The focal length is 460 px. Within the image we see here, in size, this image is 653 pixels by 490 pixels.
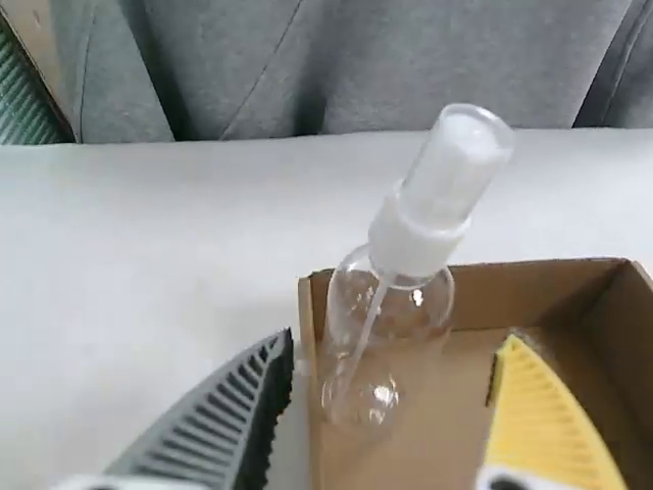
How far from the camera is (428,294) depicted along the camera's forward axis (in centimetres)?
13.7

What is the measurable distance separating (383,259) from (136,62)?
268 mm

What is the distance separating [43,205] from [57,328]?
0.097 meters

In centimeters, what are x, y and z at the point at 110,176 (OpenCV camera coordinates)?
(-14.5, -4.7, 31.0)

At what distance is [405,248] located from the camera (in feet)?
0.390

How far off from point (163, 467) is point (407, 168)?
279 mm

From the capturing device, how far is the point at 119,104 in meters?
0.327

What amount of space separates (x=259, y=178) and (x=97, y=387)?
6.41 inches

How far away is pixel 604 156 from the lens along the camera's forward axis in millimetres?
346

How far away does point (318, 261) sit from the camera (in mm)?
267

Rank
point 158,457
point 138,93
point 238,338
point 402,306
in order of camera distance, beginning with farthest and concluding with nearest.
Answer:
point 138,93 > point 238,338 > point 402,306 > point 158,457

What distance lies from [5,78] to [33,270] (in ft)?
3.041

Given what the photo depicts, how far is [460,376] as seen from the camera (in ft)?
0.722

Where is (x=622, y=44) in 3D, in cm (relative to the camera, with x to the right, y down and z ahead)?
(22.2, -15.1, 34.5)

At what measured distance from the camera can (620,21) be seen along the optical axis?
1.049ft

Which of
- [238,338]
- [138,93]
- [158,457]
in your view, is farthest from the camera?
[138,93]

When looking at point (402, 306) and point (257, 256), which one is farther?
point (257, 256)

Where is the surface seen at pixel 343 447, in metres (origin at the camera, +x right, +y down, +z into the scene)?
(0.007, 0.085, 0.195)

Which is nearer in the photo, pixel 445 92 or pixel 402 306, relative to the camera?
pixel 402 306

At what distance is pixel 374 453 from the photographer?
0.194 metres

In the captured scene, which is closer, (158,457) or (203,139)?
(158,457)

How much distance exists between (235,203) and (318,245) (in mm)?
65

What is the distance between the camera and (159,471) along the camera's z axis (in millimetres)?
77
